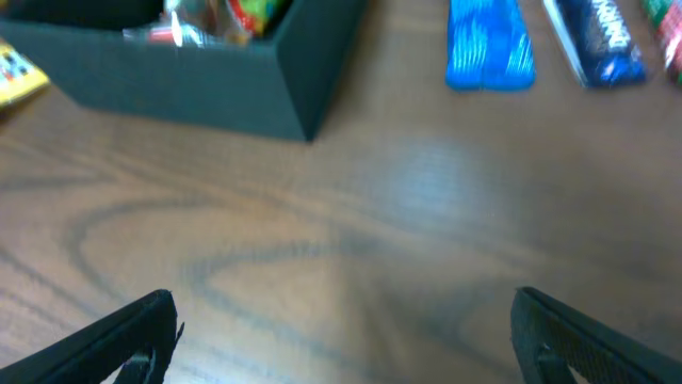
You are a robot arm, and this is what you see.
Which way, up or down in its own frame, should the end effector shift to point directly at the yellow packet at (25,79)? up
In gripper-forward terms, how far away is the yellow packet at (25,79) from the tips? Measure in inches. 9.4 inches
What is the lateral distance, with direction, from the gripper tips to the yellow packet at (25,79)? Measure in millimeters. left 274 millimeters
